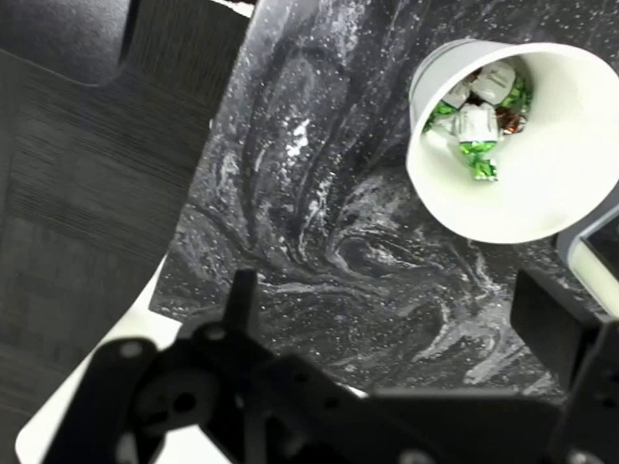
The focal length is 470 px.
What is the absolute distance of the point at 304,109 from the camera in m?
0.31

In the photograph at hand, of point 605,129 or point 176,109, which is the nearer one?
point 605,129

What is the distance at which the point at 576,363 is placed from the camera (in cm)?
12.8

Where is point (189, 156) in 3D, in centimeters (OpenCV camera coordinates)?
(-33.0, -20.9, 129.5)

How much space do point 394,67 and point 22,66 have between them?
1232 mm

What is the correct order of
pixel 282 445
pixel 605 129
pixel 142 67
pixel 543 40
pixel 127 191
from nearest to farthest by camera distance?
pixel 282 445 < pixel 605 129 < pixel 543 40 < pixel 142 67 < pixel 127 191

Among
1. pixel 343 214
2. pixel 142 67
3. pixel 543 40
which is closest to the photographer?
pixel 543 40

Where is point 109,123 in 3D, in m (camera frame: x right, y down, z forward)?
(-0.536, -0.291, 1.251)

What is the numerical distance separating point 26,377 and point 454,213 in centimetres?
197.4

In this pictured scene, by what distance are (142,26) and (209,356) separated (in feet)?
3.99

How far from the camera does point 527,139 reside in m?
0.27

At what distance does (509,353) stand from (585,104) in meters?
0.25

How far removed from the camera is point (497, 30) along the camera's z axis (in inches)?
11.16

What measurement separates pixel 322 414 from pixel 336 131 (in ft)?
0.84

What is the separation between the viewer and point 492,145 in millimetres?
272

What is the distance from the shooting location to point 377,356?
0.41 meters

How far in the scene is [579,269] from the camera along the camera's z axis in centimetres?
31.5

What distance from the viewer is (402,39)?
0.947 ft

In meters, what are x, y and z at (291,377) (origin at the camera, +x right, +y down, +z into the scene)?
(-0.004, 0.028, 0.091)

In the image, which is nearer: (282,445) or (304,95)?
(282,445)

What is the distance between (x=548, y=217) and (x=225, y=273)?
242mm

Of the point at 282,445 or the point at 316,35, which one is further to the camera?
the point at 316,35

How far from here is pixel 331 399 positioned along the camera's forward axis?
0.281 ft
